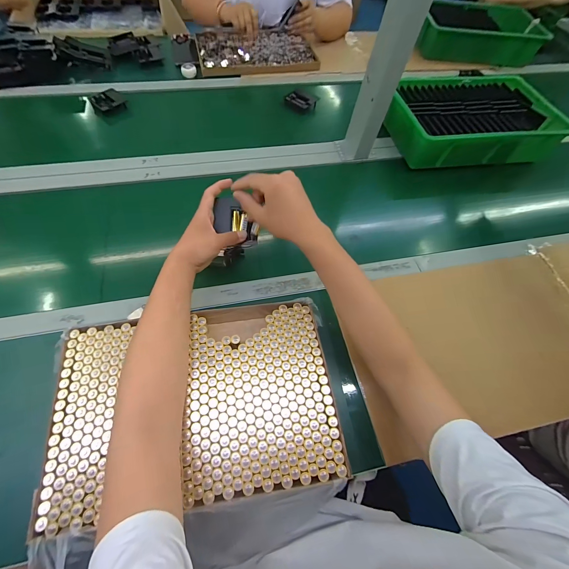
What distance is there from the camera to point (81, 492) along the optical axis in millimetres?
310

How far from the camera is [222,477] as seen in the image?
33.4cm

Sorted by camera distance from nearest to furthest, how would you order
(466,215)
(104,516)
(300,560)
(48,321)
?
1. (104,516)
2. (300,560)
3. (48,321)
4. (466,215)

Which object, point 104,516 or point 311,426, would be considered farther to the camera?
point 311,426

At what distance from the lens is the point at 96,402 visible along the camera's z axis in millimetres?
356

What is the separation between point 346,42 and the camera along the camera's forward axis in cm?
107.7

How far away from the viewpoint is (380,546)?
291mm

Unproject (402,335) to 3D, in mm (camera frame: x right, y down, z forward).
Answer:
(166, 74, 400)

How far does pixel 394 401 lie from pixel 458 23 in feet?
4.981

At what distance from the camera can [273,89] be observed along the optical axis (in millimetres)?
917

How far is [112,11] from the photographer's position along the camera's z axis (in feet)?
3.748

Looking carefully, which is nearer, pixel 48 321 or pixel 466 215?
pixel 48 321

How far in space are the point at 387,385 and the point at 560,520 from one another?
201 mm

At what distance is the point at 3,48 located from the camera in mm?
748

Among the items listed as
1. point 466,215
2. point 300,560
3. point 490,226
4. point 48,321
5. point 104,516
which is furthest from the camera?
point 466,215

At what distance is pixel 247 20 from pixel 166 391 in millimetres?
1021

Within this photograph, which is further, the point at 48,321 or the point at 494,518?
the point at 48,321

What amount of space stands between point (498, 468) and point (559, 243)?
0.554 meters

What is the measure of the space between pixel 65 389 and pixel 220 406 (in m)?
0.213

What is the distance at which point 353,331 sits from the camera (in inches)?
16.91

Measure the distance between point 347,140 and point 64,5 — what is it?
1373 millimetres

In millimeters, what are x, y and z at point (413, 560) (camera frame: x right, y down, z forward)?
(120, 259, 259)

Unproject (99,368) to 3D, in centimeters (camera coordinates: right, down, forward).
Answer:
(-26.7, 12.2, 37.7)
